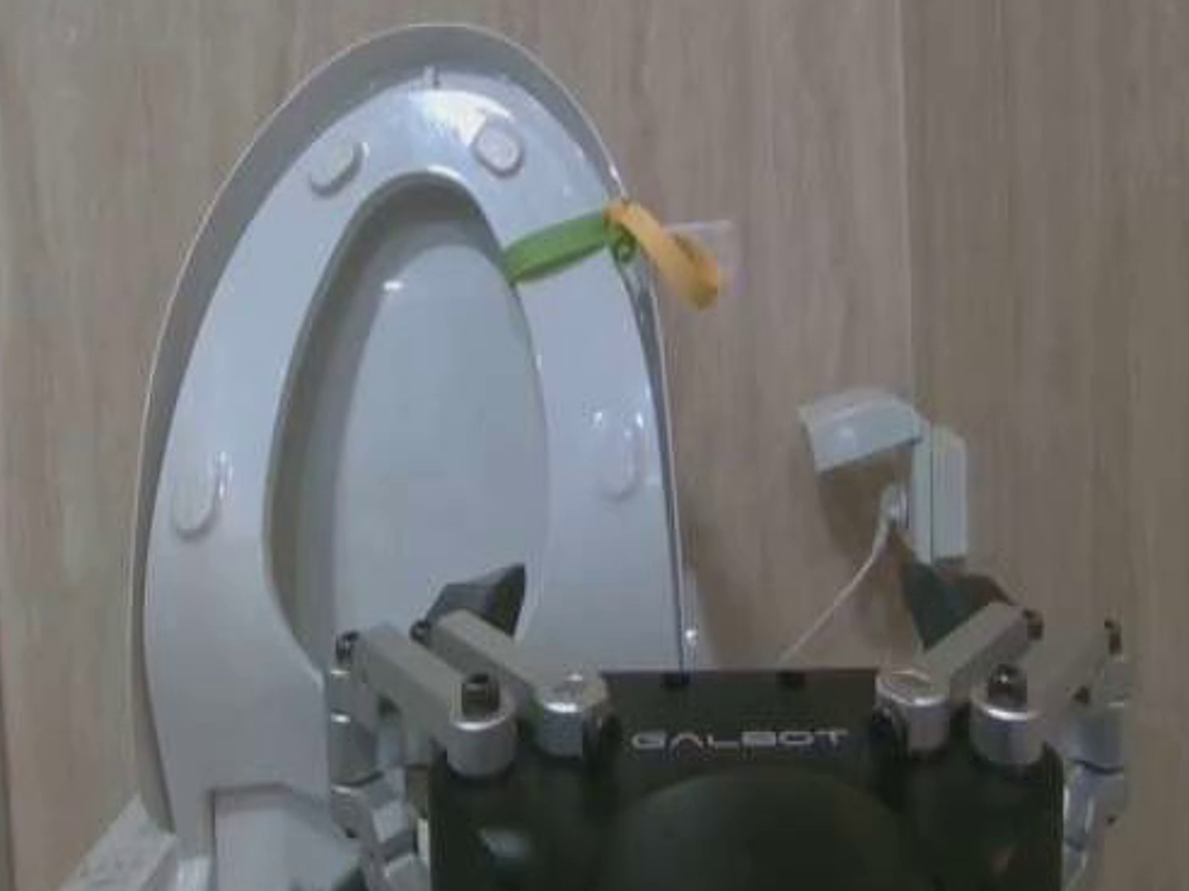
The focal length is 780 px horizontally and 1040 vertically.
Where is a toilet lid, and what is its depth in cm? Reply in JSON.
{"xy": [380, 426], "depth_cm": 62.3}
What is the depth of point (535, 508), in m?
0.62
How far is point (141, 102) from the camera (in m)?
0.87
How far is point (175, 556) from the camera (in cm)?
54.1
